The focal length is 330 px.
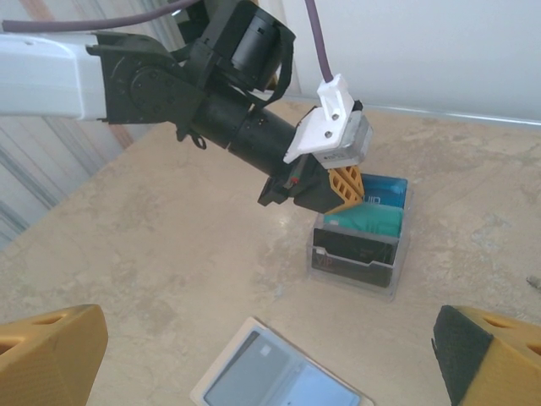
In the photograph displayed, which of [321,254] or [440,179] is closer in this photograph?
[321,254]

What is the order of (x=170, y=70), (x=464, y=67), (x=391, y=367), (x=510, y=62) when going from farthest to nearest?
(x=464, y=67) → (x=510, y=62) → (x=391, y=367) → (x=170, y=70)

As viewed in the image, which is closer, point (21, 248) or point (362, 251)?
point (362, 251)

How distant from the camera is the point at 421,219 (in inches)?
17.18

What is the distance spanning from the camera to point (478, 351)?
7.6 cm

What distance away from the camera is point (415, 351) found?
33.0 centimetres

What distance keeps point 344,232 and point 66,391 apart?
0.34 metres

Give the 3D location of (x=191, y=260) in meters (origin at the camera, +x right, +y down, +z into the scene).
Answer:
(-0.113, 0.088, 0.489)

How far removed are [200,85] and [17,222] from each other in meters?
0.65

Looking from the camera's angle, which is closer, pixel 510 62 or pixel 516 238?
pixel 516 238

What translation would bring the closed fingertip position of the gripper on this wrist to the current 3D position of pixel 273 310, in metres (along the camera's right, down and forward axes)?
(0.005, 0.098, 0.306)

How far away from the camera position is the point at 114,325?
0.45m

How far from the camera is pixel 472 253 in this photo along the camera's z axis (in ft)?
1.26

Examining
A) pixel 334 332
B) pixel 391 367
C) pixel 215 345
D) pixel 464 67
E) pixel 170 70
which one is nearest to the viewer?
pixel 170 70

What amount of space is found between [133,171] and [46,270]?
249 millimetres

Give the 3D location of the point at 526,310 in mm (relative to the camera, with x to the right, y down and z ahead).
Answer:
(257, 110, 330)

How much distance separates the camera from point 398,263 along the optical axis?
380 mm

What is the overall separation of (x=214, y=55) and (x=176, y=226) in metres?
0.34

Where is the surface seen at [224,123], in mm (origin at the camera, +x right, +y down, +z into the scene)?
(-40, -71, 305)

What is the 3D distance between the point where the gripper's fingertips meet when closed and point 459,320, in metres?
0.05

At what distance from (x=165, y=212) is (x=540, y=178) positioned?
56.0 centimetres

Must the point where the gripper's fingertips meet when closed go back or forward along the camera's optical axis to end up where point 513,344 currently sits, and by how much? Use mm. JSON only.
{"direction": "back", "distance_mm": 25}

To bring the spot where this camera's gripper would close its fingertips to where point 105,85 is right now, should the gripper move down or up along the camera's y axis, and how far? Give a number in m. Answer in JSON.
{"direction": "up", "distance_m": 0.120}

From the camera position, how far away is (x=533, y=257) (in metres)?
0.36

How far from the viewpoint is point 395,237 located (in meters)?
0.37

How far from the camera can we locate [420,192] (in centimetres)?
46.7

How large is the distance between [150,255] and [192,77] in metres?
0.33
